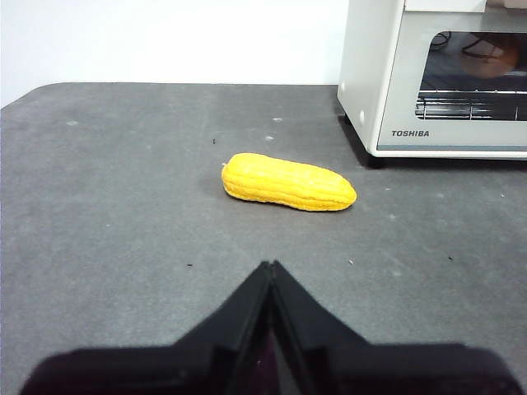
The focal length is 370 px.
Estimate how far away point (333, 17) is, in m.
0.683
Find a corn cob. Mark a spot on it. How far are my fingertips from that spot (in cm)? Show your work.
Where the fingertips would meet: at (272, 287), depth ~ 12.3 cm
Corn cob: at (287, 182), depth ~ 35.6 cm
Forward = object depth - fingertip depth = 35.6 - 12.3 = 23.3 cm
Right of the fingertips ~ 1.6 cm
Down from the fingertips ~ -4.5 cm
Distance = sqrt(forward**2 + right**2 + down**2) = sqrt(23.3**2 + 1.6**2 + (-4.5)**2) = 23.8 cm
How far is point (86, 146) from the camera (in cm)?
48.2
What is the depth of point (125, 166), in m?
0.438
